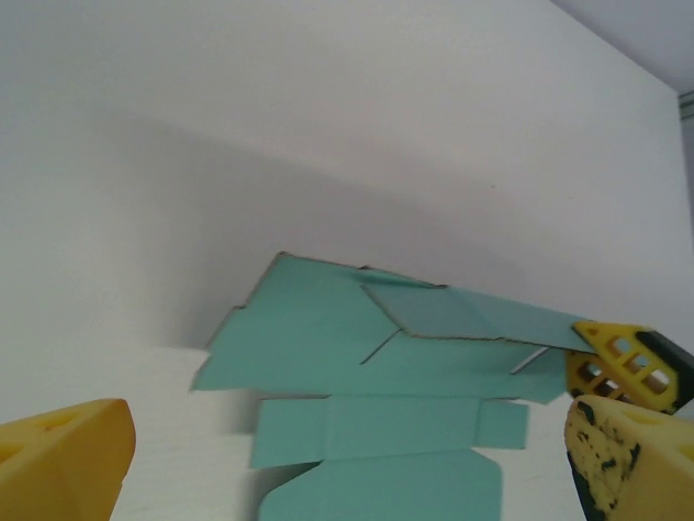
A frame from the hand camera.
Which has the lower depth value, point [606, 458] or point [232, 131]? point [606, 458]
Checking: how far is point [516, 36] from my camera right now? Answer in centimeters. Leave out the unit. 44.5
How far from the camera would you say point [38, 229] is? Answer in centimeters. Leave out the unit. 19.8
